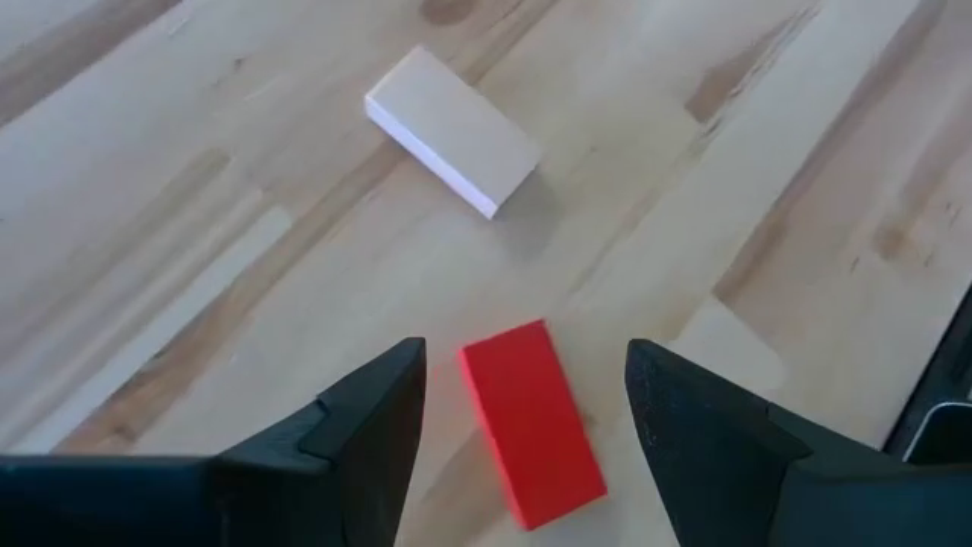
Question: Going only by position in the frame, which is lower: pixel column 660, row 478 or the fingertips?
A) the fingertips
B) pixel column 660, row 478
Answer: B)

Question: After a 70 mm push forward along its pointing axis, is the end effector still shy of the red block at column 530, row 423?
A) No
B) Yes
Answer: A)

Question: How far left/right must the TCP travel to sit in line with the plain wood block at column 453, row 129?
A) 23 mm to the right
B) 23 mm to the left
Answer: B)

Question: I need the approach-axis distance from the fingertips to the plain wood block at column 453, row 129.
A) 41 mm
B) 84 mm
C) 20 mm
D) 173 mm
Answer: B)

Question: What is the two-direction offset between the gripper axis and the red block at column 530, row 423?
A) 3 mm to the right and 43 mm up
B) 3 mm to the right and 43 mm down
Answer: B)

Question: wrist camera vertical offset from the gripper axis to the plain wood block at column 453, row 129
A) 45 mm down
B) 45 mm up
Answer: B)

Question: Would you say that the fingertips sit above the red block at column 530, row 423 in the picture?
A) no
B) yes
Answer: B)

